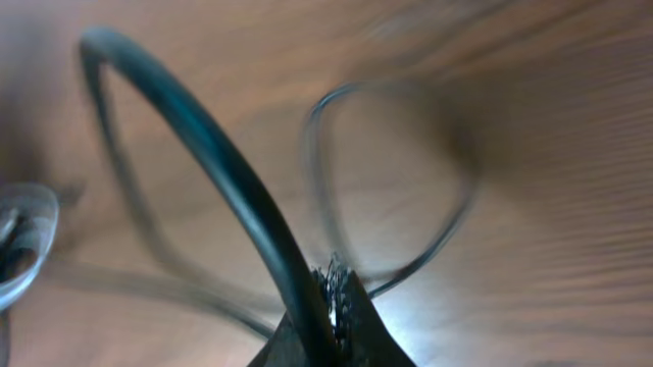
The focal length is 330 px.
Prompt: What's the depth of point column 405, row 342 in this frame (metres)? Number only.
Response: 0.214

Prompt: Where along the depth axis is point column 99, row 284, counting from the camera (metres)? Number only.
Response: 0.294

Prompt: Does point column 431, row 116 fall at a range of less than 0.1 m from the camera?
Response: No

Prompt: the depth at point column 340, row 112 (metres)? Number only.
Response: 0.239

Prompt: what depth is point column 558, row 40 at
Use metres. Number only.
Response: 0.201

